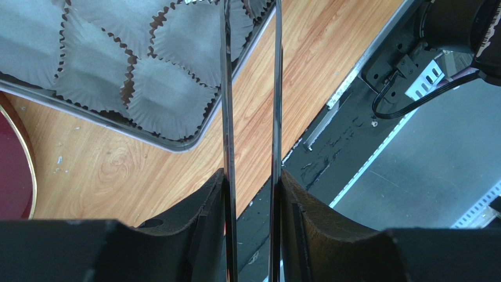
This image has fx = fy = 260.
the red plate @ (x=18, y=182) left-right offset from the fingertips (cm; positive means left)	+22
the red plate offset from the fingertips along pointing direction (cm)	4
